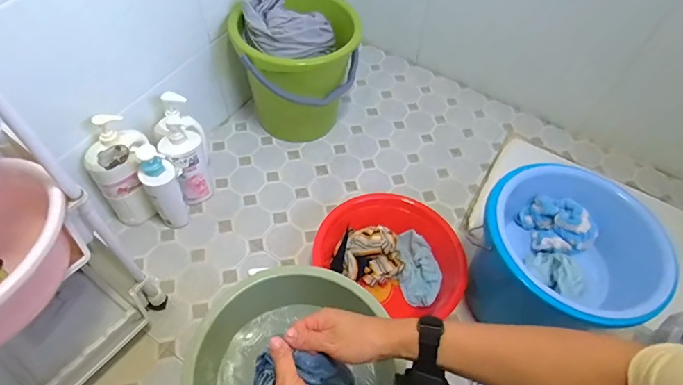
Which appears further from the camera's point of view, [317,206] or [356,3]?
[356,3]

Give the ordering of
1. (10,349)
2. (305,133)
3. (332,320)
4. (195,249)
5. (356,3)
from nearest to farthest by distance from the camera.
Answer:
(332,320), (10,349), (195,249), (305,133), (356,3)

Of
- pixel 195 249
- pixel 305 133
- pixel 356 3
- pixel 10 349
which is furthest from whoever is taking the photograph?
pixel 356 3

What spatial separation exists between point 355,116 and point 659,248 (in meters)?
0.828

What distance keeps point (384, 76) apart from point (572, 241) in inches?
32.70

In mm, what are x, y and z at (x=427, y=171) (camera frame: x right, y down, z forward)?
(249, -61, 1201)

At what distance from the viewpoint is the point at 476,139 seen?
1284 mm

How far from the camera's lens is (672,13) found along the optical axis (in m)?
1.085

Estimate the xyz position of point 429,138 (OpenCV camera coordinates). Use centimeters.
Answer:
(26.9, -16.5, 127.5)

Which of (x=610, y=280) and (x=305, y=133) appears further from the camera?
(x=305, y=133)

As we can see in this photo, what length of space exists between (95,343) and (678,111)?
5.603 ft

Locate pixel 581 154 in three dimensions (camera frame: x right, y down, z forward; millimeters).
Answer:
(733, -116, 1273)

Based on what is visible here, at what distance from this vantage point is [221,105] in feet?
3.823

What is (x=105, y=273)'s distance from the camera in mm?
906

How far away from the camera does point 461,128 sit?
1310 millimetres

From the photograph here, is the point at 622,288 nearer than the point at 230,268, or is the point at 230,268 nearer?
the point at 622,288

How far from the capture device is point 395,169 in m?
1.201

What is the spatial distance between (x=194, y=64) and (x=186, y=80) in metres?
0.049

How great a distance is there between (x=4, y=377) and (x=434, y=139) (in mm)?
1149

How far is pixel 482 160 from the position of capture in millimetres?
1231

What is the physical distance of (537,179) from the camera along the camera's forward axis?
0.859m

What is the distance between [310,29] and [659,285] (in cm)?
92.2

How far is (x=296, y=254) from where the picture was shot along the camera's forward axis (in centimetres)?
100.1
